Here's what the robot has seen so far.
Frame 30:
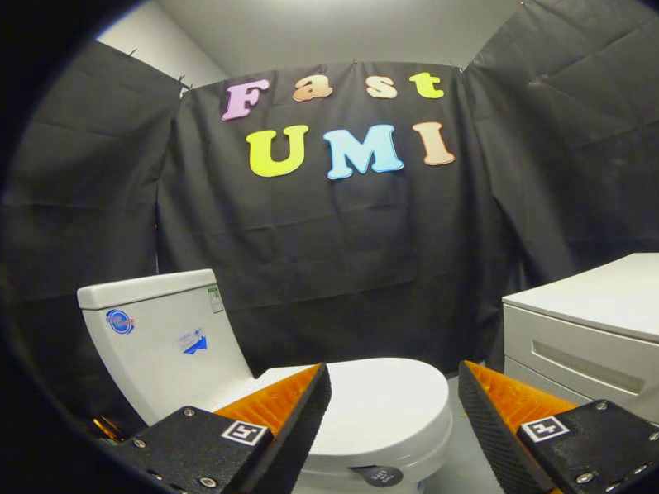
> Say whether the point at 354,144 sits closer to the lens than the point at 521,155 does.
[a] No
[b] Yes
[a] No
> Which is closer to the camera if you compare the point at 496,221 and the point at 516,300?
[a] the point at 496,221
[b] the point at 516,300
[b] the point at 516,300
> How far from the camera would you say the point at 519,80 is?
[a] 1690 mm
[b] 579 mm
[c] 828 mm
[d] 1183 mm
[c] 828 mm
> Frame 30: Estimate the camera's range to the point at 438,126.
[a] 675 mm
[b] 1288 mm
[b] 1288 mm
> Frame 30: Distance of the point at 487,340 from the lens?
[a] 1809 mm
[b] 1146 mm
[b] 1146 mm
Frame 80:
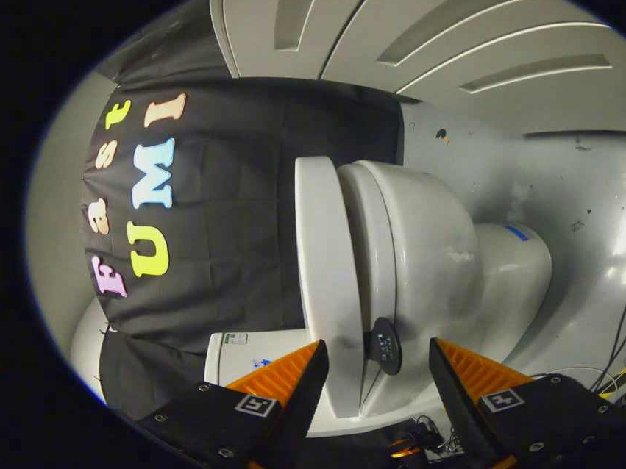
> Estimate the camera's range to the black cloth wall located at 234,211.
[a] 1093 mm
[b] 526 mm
[a] 1093 mm
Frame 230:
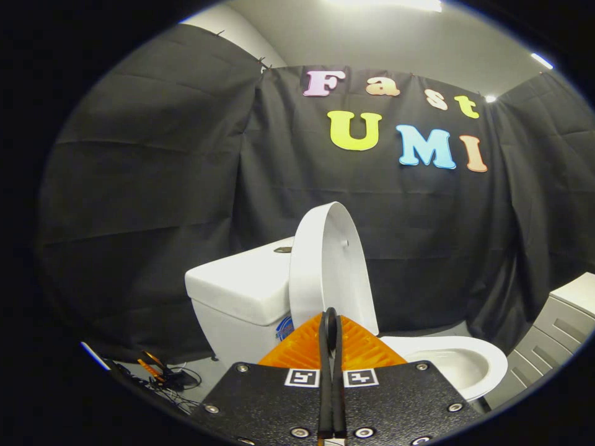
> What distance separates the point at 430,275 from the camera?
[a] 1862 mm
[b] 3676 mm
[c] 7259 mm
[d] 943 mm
[d] 943 mm
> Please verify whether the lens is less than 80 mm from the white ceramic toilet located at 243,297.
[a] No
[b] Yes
[a] No
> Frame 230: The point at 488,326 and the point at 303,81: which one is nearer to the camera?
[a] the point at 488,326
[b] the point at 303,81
[a] the point at 488,326
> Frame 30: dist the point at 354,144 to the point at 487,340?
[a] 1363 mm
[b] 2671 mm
[a] 1363 mm
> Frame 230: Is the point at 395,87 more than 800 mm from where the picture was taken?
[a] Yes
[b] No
[a] Yes
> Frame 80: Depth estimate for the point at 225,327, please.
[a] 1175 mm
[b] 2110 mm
[a] 1175 mm
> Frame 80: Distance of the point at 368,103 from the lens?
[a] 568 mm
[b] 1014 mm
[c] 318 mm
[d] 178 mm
[b] 1014 mm
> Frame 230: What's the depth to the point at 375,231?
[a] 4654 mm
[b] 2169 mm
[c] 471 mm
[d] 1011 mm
[d] 1011 mm
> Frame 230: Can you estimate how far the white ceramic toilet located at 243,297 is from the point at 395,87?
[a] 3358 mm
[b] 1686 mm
[b] 1686 mm
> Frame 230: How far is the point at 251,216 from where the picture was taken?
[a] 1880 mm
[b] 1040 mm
[b] 1040 mm
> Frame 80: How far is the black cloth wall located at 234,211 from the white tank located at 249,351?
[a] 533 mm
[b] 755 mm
[b] 755 mm
